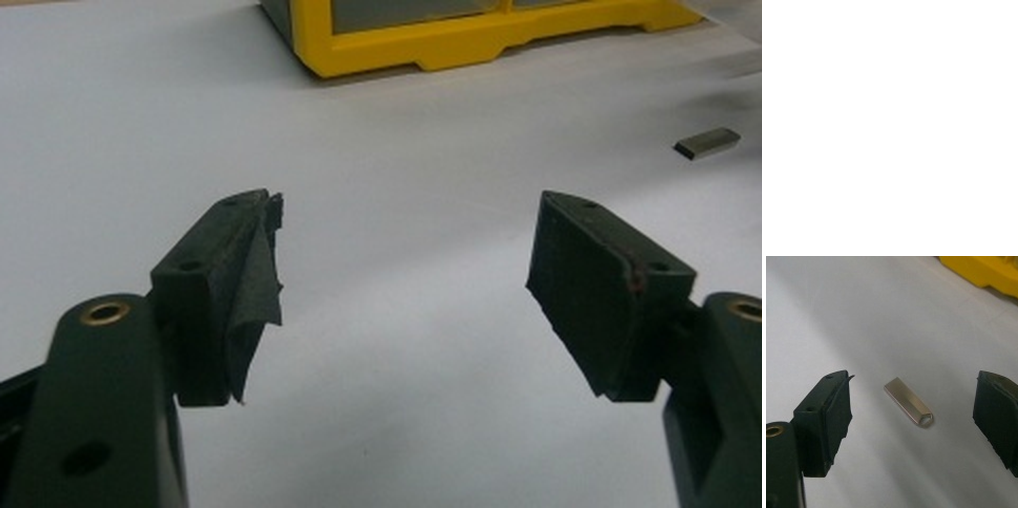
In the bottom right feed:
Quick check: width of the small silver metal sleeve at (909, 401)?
0.5 in
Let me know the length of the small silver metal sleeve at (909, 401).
1.5 in
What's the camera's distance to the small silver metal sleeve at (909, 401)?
5.8 in
